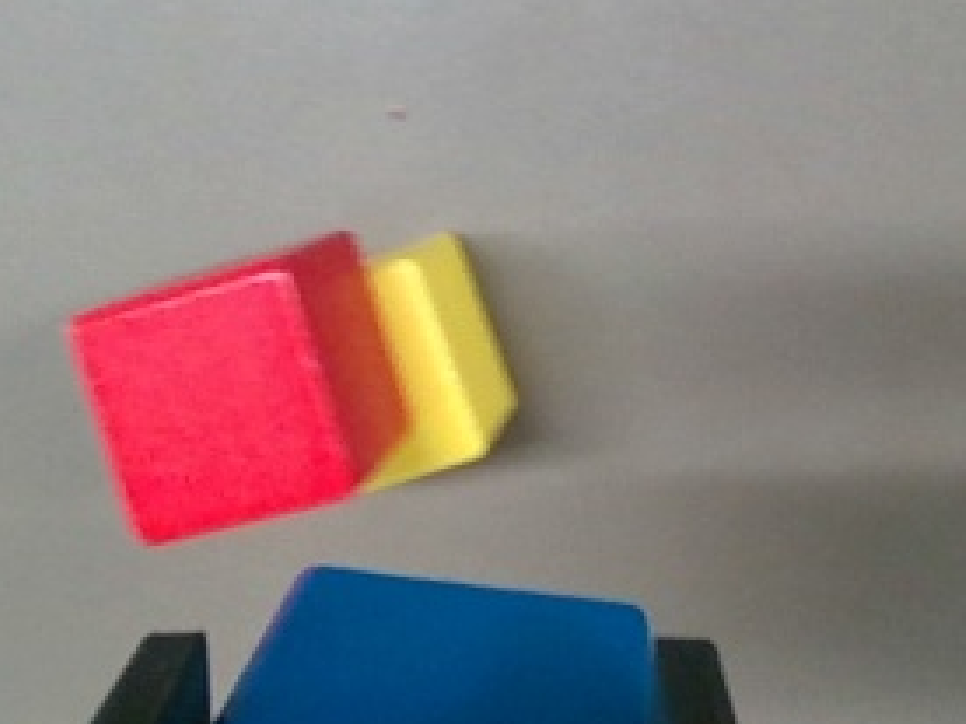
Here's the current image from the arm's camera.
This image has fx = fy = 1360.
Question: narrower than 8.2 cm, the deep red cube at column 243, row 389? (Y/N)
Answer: Y.

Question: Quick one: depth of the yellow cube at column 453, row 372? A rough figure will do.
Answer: Around 31 cm.

